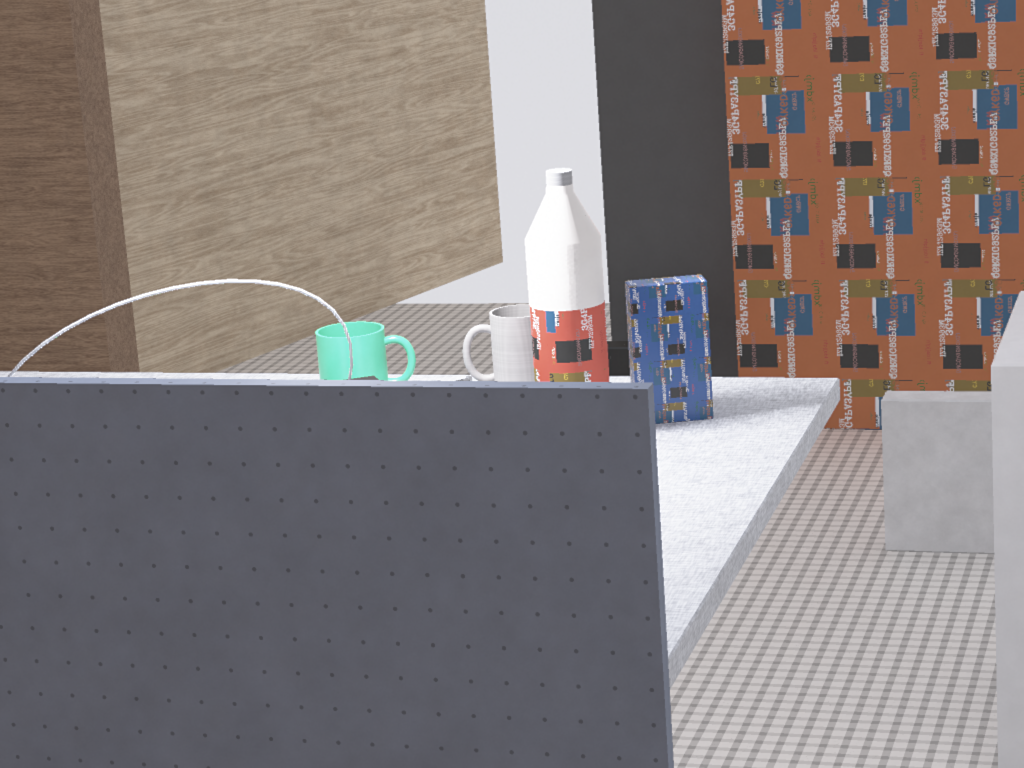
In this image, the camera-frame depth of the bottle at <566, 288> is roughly 277 cm.
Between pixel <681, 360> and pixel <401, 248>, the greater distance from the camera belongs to pixel <401, 248>.
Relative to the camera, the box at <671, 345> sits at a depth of 283 cm.
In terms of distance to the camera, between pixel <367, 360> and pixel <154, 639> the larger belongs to pixel <367, 360>.
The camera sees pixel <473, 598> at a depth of 209 cm.
